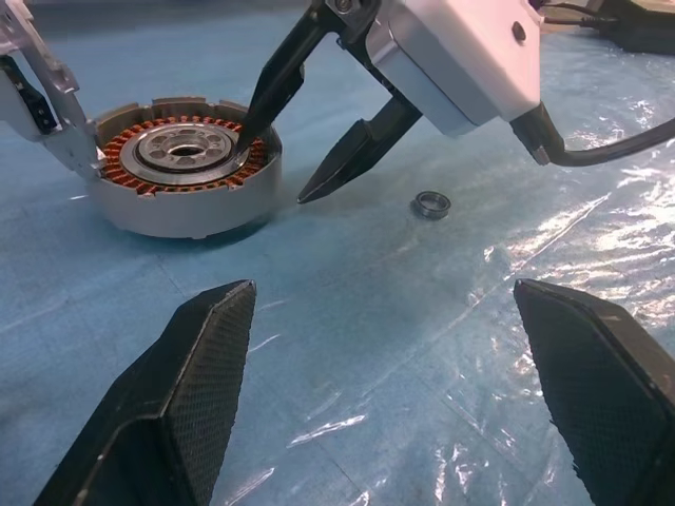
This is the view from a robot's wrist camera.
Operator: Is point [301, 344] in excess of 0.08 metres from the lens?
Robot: Yep.
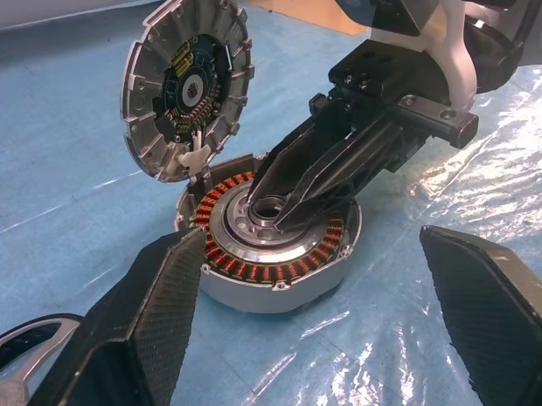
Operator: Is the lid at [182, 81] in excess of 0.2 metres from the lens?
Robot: Nope.
